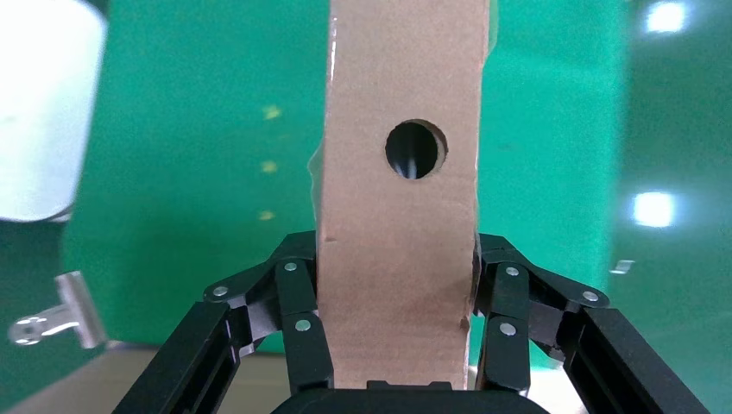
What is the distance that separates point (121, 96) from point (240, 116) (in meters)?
0.131

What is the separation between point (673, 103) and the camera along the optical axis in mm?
479

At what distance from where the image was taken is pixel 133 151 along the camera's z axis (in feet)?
1.335

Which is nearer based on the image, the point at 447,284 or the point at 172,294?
the point at 447,284

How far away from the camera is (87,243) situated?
1.298 ft

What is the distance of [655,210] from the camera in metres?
0.470

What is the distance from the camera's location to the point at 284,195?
1.371 feet

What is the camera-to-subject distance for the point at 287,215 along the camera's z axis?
0.417 meters

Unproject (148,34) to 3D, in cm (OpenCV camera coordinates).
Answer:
(-24.7, -19.9, 41.8)

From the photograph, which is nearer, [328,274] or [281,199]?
[328,274]

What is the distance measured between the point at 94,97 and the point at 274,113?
196mm

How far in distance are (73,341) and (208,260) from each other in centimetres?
17.9

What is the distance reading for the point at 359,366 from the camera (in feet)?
0.395

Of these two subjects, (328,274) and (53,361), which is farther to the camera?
(53,361)

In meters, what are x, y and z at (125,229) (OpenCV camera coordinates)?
(-0.261, 0.020, 0.401)

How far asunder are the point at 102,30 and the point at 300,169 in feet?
0.921

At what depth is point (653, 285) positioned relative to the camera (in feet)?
1.526

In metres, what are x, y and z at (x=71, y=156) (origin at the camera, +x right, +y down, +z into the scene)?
(-0.332, -0.061, 0.416)

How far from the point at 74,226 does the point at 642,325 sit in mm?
666

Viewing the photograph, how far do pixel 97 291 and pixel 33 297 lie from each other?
91mm

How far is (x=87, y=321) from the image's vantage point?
373 millimetres
